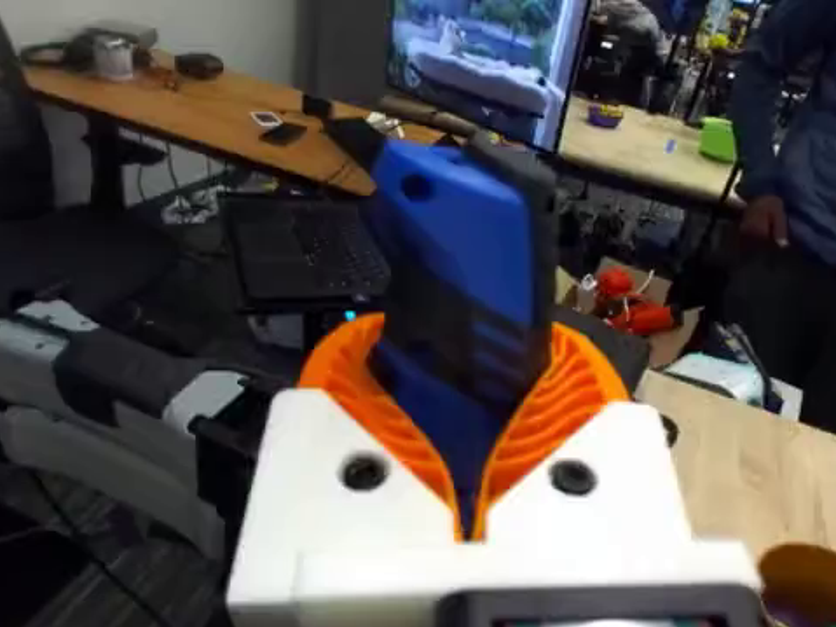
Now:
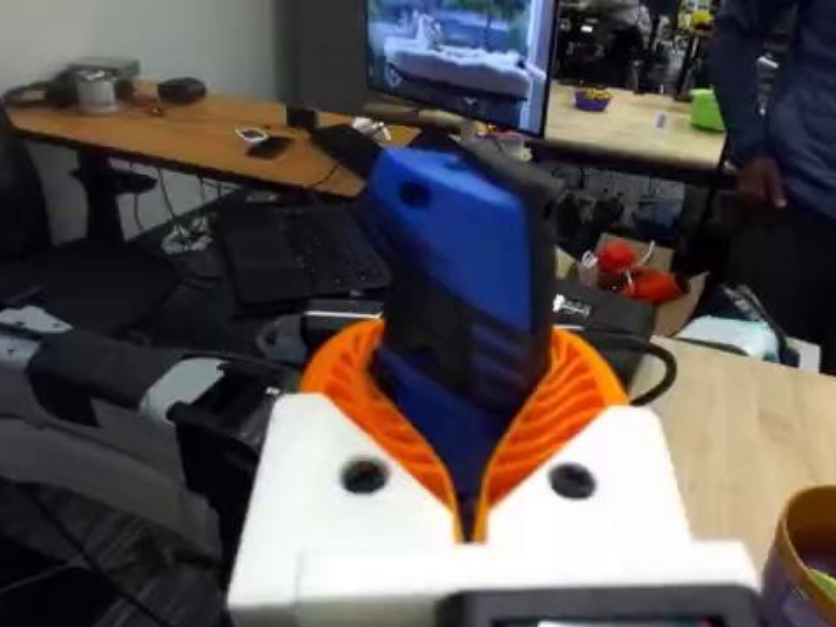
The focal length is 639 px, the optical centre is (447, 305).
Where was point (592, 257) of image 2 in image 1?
[592, 280]
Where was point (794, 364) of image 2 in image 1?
[777, 410]
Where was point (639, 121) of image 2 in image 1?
[649, 143]
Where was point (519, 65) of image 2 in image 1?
[539, 82]
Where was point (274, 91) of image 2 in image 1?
[291, 77]
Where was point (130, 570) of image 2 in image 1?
[104, 539]
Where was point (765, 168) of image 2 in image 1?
[771, 206]
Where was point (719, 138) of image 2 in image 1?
[726, 168]
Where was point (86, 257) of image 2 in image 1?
[88, 224]
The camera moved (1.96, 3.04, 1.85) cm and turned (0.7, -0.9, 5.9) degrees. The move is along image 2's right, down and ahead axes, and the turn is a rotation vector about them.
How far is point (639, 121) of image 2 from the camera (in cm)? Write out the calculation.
Same point in image 1: (649, 143)
Lens distortion: small
Without the rotation = (649, 143) rotated by (-0.7, 0.9, -5.9) degrees = (642, 130)
Disparity in y = 130 - 121 = 9 px, too small to triangulate
Estimated depth ≈ 264.4 cm
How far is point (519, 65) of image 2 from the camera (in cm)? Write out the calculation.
Same point in image 1: (539, 82)
Lens distortion: small
Without the rotation = (539, 82) rotated by (-0.7, 0.9, -5.9) degrees = (526, 81)
Disparity in y = 81 - 65 = 16 px
Pixels from centre = 81 - 305 = -224 px
Depth = (focal length × move down - pixels from centre × move ahead) / disparity = (639 × 3.04 - (-224) × 1.85) / 16 = (1942.56 - (-414.4)) / 16 = 2356.96 / 16 = 147.3 cm
